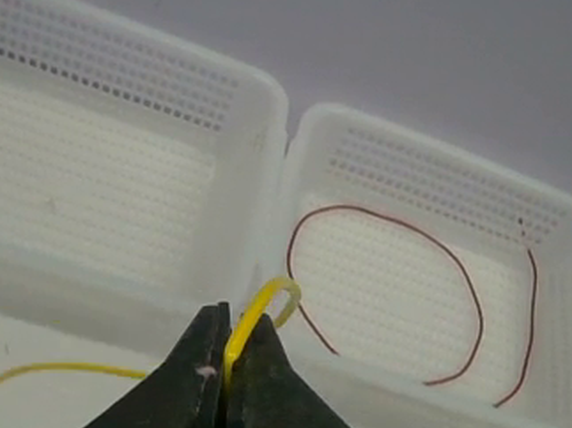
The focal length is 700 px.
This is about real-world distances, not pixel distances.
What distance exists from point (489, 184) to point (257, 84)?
10.33 inches

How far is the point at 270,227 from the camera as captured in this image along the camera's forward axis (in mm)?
571

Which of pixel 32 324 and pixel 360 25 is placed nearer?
pixel 32 324

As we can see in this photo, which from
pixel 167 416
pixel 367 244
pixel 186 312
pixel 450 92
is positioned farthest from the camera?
pixel 367 244

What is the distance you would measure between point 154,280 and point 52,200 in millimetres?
118

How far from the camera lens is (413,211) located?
29.60 inches

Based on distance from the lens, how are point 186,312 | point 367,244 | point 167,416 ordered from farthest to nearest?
point 367,244
point 186,312
point 167,416

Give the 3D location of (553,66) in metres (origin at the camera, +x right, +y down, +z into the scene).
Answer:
(0.234, -0.129, 0.620)

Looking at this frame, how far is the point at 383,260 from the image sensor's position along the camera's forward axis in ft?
2.352

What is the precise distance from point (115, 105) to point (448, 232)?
0.376 meters

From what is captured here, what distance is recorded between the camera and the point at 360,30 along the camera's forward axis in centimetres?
61.8

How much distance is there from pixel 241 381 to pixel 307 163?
0.589 meters

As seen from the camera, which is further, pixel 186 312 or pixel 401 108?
pixel 401 108

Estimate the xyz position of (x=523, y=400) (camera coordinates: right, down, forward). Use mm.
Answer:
(236, 186, 687)

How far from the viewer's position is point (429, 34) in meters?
0.611

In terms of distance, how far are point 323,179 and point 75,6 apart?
29.4cm

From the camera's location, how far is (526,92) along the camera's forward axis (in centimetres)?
64.9

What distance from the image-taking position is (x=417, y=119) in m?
0.695

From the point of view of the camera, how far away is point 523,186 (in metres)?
0.715

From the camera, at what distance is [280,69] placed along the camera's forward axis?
2.190 feet

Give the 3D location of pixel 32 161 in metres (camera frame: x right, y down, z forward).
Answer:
(-0.234, -0.048, 0.636)

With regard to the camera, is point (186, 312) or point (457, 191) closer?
point (186, 312)

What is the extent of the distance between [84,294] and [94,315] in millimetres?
20
